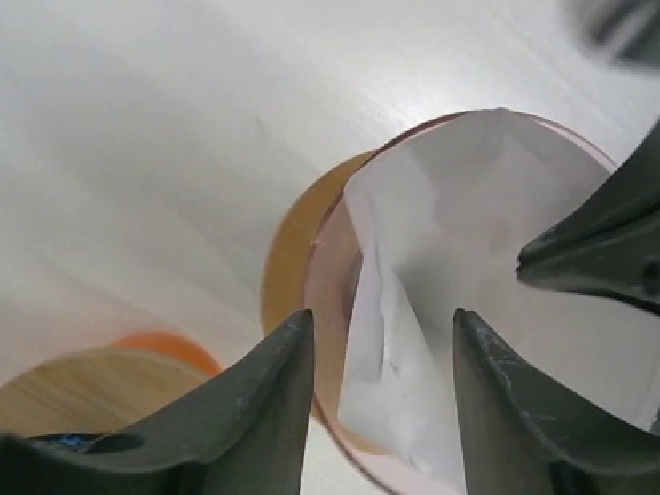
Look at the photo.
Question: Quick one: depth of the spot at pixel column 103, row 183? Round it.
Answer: 0.36m

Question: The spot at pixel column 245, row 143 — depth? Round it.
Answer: 0.37m

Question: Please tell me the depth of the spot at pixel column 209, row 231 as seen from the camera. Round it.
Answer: 0.37m

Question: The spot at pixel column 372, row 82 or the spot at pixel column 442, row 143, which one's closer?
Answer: the spot at pixel column 442, row 143

